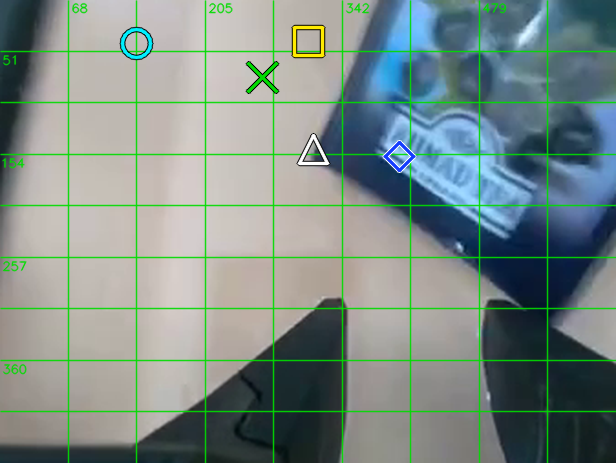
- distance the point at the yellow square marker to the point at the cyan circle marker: 4.8 cm.
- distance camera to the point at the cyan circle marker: 16.5 cm.
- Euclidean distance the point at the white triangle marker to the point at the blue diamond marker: 2.8 cm.
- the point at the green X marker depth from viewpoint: 15.0 cm.
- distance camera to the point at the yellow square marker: 14.9 cm.
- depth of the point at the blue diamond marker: 11.6 cm.
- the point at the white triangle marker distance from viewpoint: 13.9 cm.
